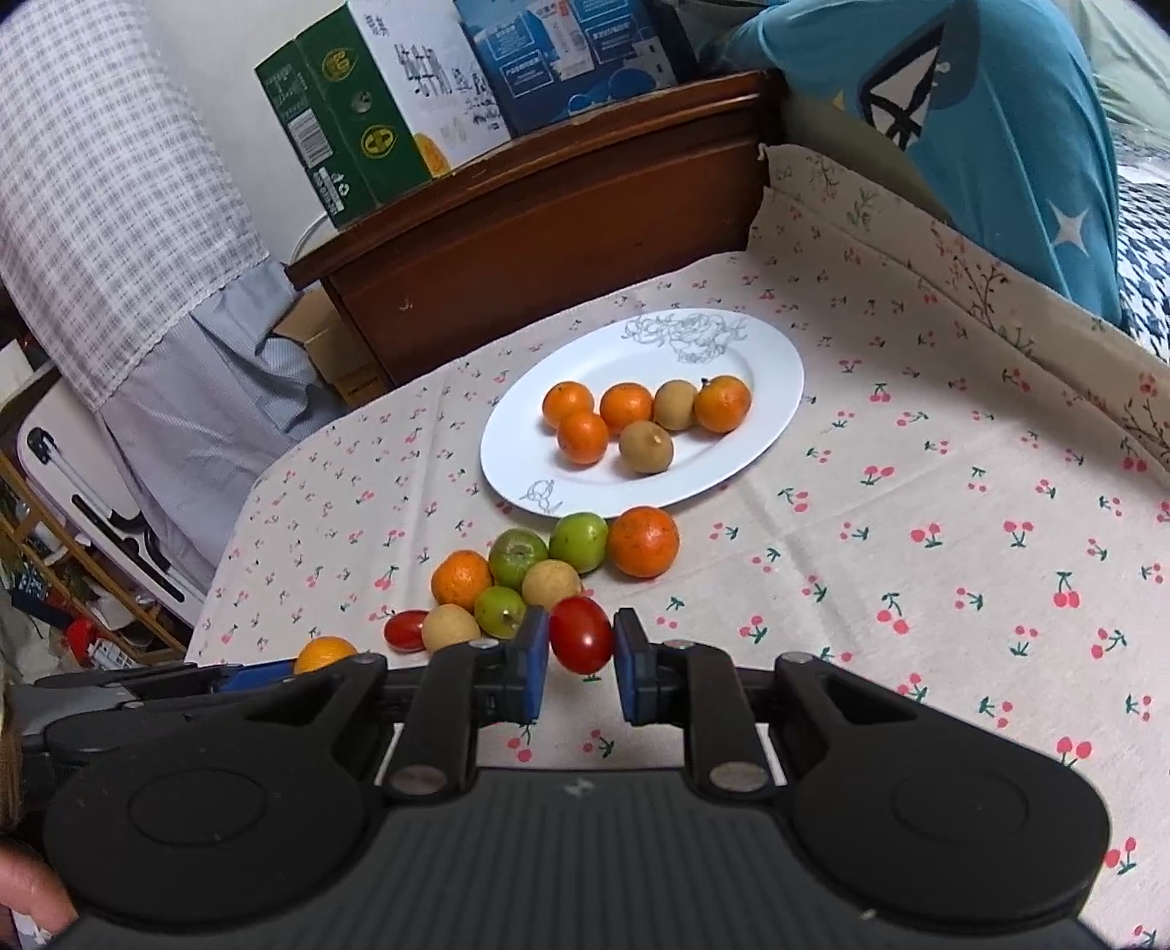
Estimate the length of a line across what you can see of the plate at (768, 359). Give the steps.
Physical span: about 20.1 cm
Opposite edges: (479, 460), (803, 368)
Span in pixels = sqrt((803 - 479)^2 + (460 - 368)^2) = 337 px
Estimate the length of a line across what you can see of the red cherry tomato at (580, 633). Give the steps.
Physical span: about 2.1 cm
Opposite edges: (571, 597), (591, 673)
Span in pixels = sqrt((591 - 571)^2 + (673 - 597)^2) = 79 px
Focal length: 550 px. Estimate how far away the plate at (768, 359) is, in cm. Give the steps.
Distance = focal length * physical span / span in pixels = 550 * 20.1 / 337 = 32.8 cm
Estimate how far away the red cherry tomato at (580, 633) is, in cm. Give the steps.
Distance = focal length * physical span / span in pixels = 550 * 2.1 / 79 = 14.6 cm
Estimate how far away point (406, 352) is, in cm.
52.8
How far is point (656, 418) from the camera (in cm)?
29.9
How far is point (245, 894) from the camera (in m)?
0.033
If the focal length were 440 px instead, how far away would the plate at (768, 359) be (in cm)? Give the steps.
Distance = focal length * physical span / span in pixels = 440 * 20.1 / 337 = 26.2 cm
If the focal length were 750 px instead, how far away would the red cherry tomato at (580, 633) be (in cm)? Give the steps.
Distance = focal length * physical span / span in pixels = 750 * 2.1 / 79 = 19.9 cm
